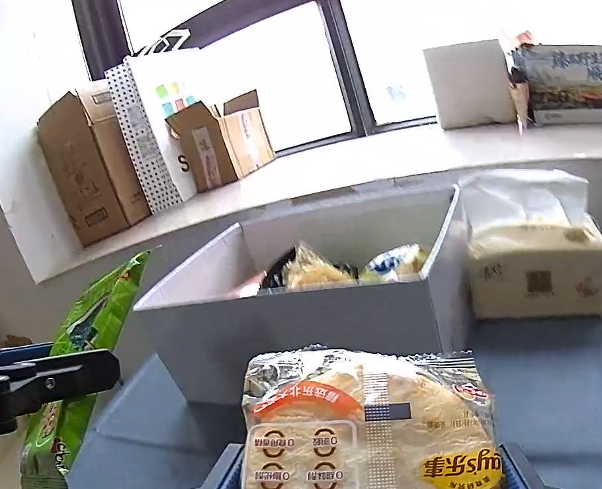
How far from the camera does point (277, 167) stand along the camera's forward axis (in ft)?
3.009

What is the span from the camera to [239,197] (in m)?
0.698

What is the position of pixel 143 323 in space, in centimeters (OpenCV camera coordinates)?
(-15.8, 7.0, 37.9)

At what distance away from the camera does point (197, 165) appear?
96.7 centimetres

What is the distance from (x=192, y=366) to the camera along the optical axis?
1.229 feet

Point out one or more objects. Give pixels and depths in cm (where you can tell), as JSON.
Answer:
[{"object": "box", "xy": [311, 324], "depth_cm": 28.6}, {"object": "tissue pack", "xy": [536, 271], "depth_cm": 32.3}, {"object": "blue-covered table", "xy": [575, 417], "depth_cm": 22.0}, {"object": "clear-wrapped round bread packet", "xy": [370, 483]}]

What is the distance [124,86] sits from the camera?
0.870 m

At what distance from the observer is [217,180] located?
96.5cm

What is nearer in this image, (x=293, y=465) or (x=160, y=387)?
(x=293, y=465)

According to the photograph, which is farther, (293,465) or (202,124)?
(202,124)

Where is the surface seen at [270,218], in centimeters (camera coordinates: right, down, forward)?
(-3.8, -3.4, 51.6)

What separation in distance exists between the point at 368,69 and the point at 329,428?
1035 mm

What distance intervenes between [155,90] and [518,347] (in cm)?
95.5

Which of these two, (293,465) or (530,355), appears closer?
(293,465)

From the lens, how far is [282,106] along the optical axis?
3.657 ft

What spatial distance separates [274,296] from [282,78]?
0.943m

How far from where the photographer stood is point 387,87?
3.256ft

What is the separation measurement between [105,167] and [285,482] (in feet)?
3.169
